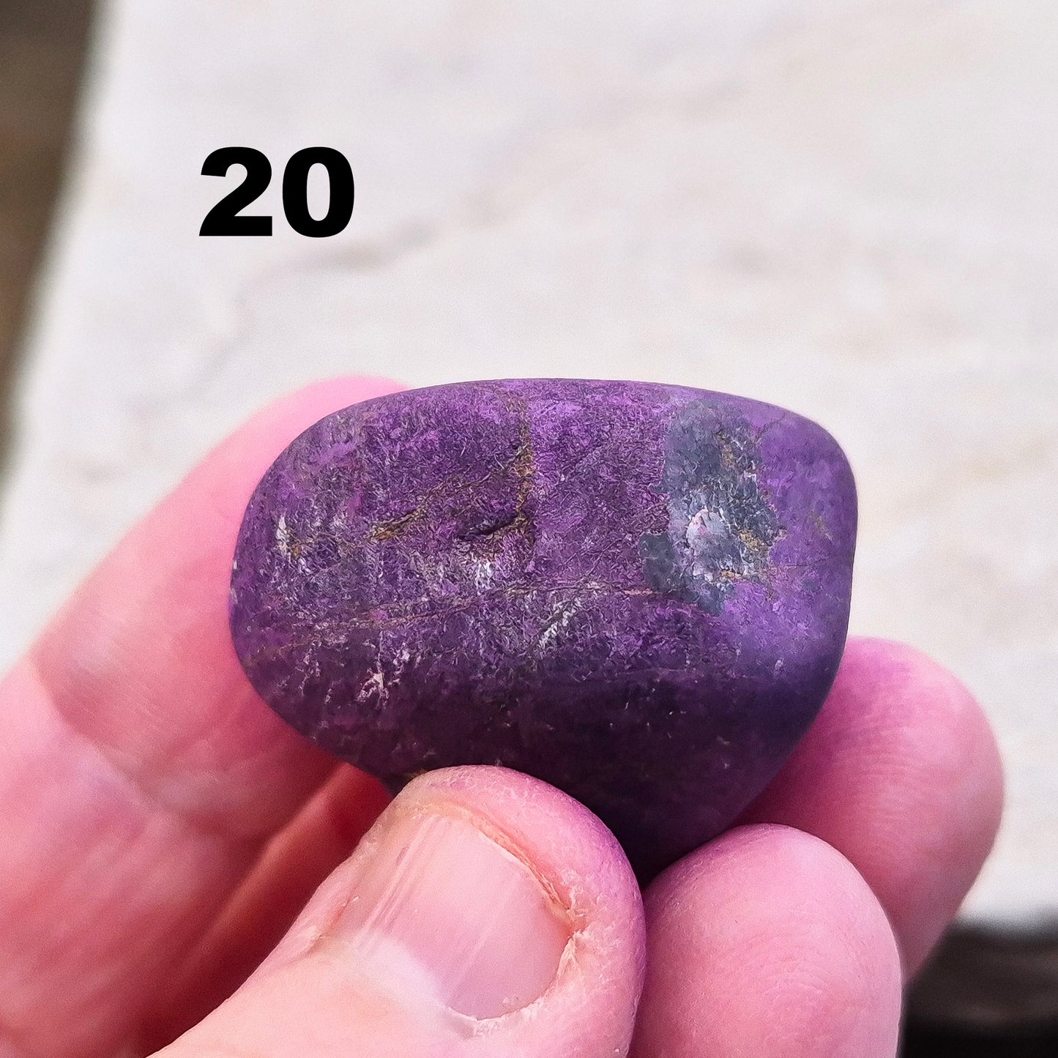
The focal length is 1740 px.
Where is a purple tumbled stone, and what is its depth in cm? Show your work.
Location: (556, 591)
Endpoints: (235, 570), (844, 613)
Span in the image = √((844 - 235)² + (613 - 570)²) = 611 px
Actual span ≈ 4.0 cm
Distance from the camera = focal length · actual span / span in the image = 1740 · 4.0 / 611 = 11.4 cm
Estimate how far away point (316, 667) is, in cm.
11.4
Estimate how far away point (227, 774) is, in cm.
13.4
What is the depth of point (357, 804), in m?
0.146
